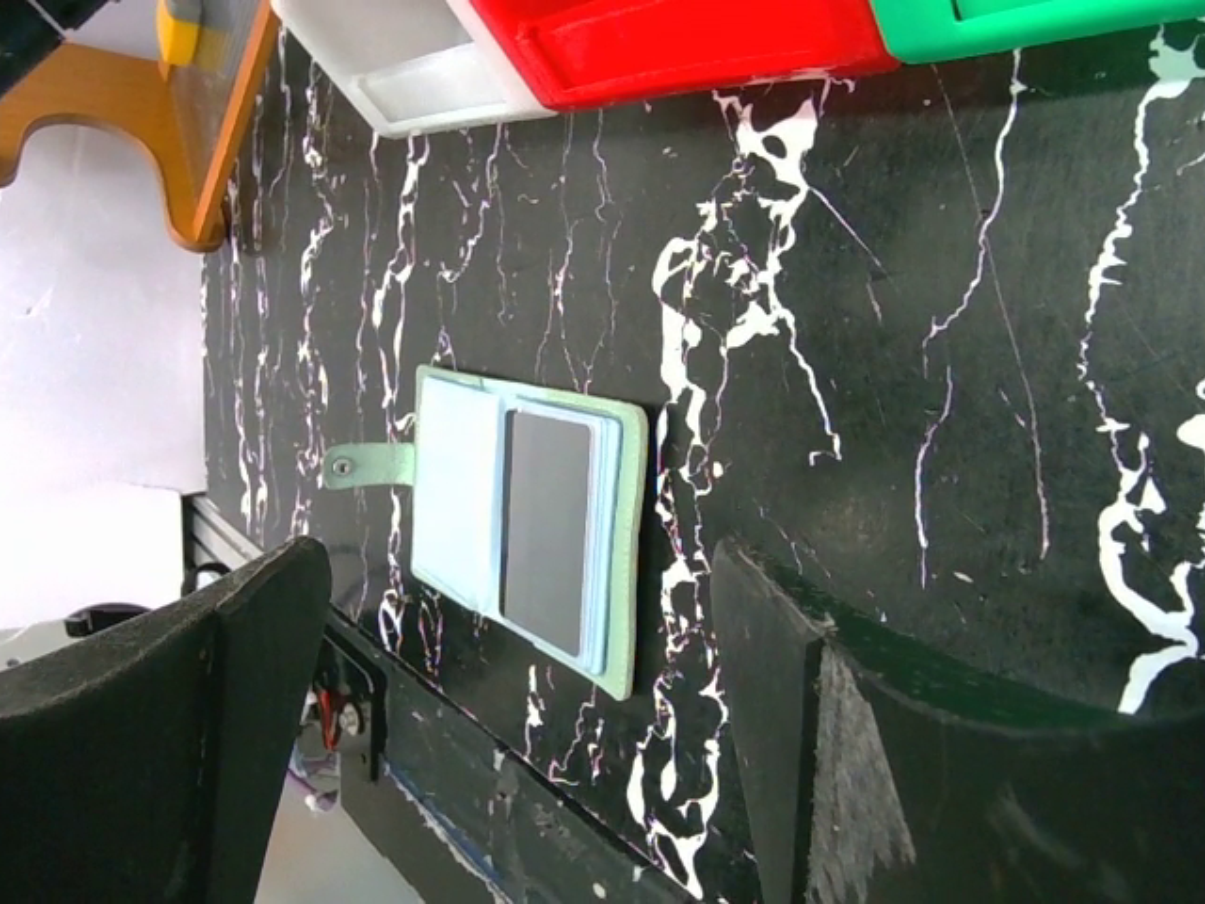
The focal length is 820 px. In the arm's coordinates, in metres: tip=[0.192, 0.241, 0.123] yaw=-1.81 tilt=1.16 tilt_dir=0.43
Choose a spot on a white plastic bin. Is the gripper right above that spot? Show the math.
White plastic bin: pixel (418, 66)
Going straight down, the gripper lands at: (864, 509)
Offset right in the image ≈ -0.156 m
Offset up in the image ≈ 0.152 m
Image right, in the arm's axes = (cos(yaw), sin(yaw)) = (cos(-1.81), sin(-1.81)) = (-0.237, -0.972)
Image up, in the arm's axes = (-sin(yaw), cos(yaw)) = (0.972, -0.237)
Move = offset right × image right + offset up × image up = -0.156 × (-0.237, -0.972) + 0.152 × (0.972, -0.237) = (0.185, 0.116) m
Target = tip + move = (0.192, 0.241) + (0.185, 0.116) = (0.377, 0.357) m
Distance to move = √(0.185² + 0.116²) = 0.218 m
Lined up (within 0.02 m)? 0.218 ≥ 0.02, so no
